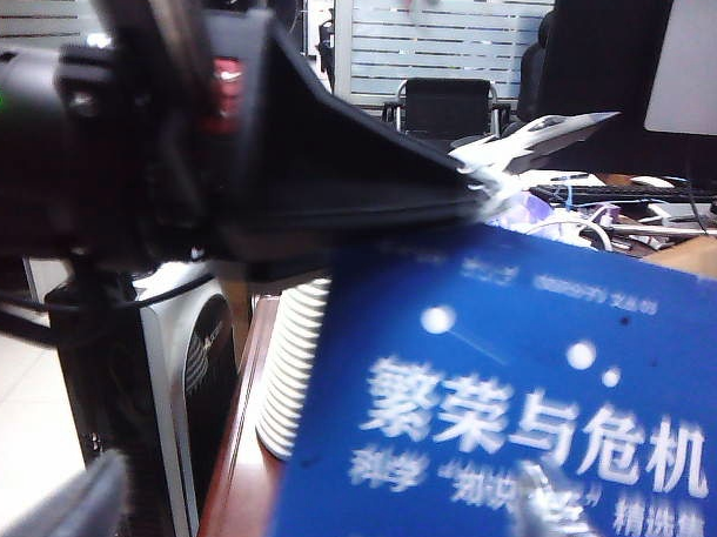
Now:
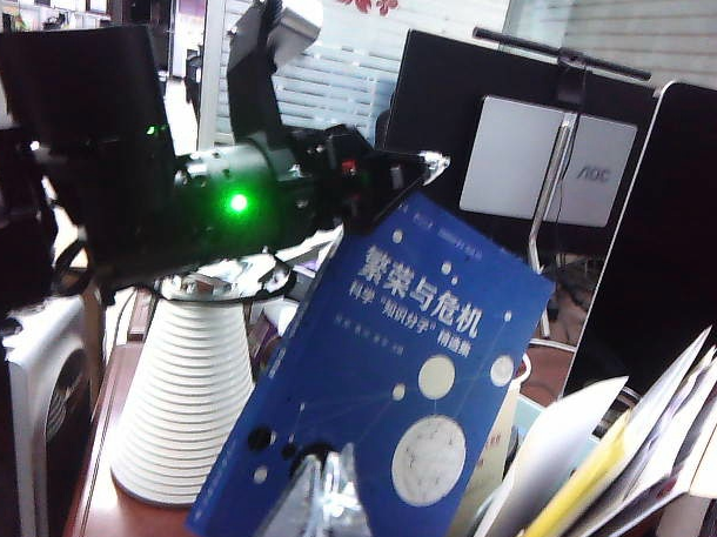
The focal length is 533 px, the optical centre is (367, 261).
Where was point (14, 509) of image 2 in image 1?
[158, 465]
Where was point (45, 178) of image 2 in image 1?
moved
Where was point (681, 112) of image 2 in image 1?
out of view
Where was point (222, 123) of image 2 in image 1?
[358, 84]
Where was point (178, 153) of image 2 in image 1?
moved
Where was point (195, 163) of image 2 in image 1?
moved
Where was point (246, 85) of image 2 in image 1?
moved
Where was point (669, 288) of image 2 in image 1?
out of view
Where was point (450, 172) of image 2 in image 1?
[630, 86]
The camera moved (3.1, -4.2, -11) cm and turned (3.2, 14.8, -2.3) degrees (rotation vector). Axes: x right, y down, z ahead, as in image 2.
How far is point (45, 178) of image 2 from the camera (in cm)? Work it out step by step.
Same point in image 1: it moved, so can't triangulate
Depth by eye ~ 21.9 cm
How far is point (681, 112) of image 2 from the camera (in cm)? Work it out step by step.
Same point in image 1: out of view, so can't triangulate
Depth by eye ~ 57.5 cm
